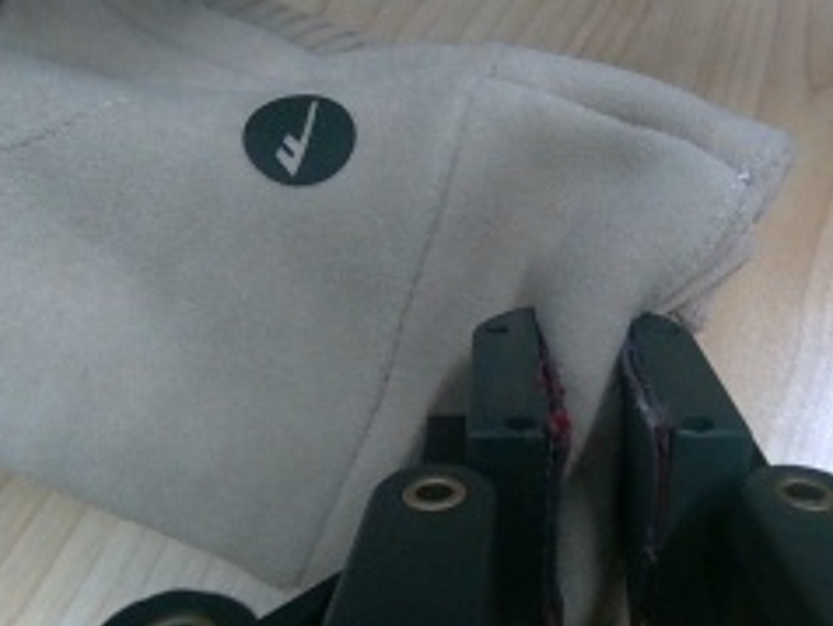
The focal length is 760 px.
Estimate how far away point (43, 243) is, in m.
0.125
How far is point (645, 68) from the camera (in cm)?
18.8
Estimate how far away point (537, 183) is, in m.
0.124
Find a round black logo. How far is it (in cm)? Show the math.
Position in the image: (299, 127)
Endpoints: (243, 139), (355, 139)
Span in the image = 355 - 243 = 112 px
True span ≈ 1.9 cm
Depth = focal length * true span / span in the image = 760 * 1.9 / 112 = 12.9 cm
